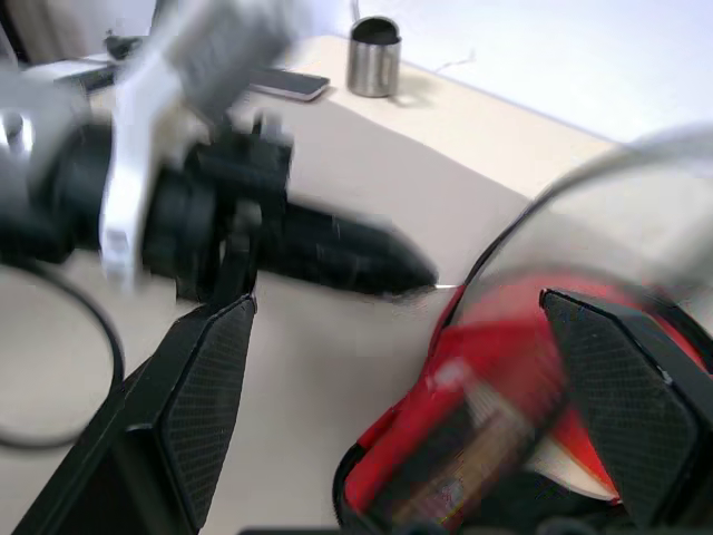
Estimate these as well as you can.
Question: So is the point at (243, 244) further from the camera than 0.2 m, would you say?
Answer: Nope

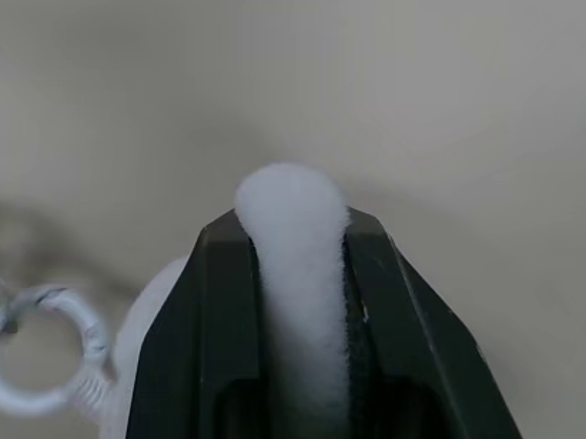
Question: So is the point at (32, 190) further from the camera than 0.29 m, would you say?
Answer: Nope

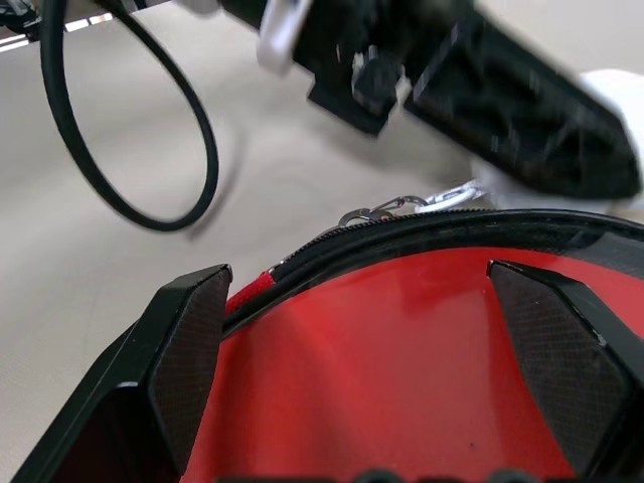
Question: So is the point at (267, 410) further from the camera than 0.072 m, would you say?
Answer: Yep

